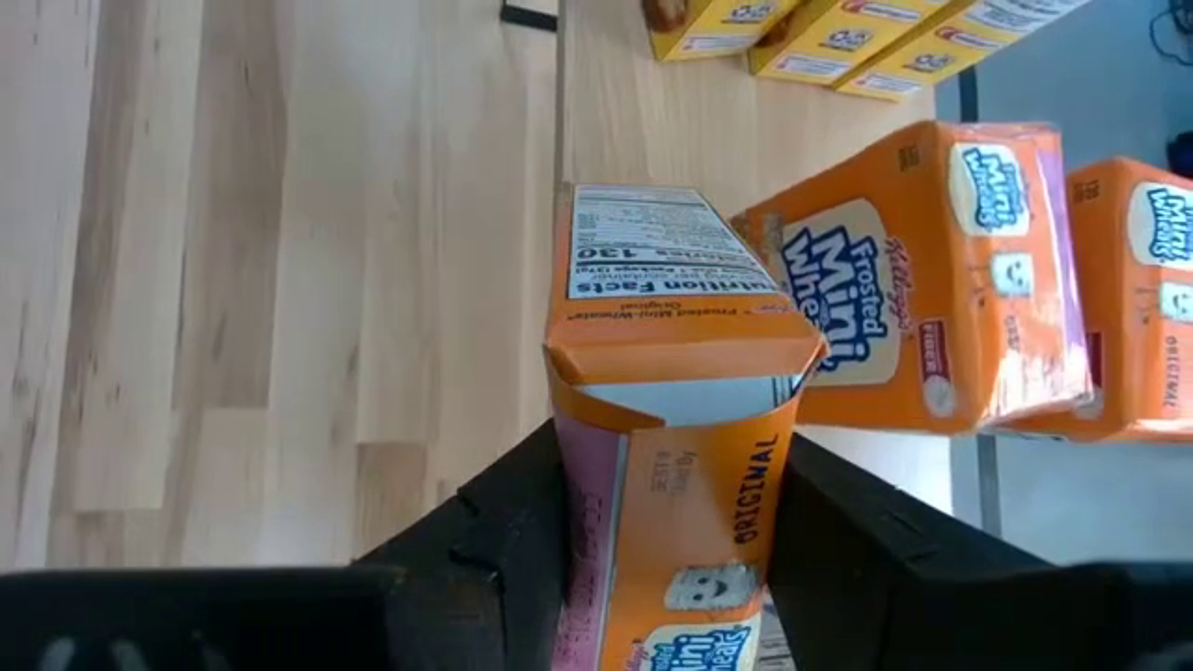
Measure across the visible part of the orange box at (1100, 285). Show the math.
True span ~ 7.5 cm
Endpoints: (1100, 163), (1100, 438)
Apparent span = 438 - 163 = 275 px
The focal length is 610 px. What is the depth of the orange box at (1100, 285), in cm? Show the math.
Distance = focal length * true span / apparent span = 610 * 7.5 / 275 = 16.6 cm
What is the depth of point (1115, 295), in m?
0.155
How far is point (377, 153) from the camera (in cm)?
35.0
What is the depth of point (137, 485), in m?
0.295
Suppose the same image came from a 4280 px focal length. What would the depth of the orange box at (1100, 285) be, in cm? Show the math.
Distance = focal length * true span / apparent span = 4280 * 7.5 / 275 = 116.7 cm
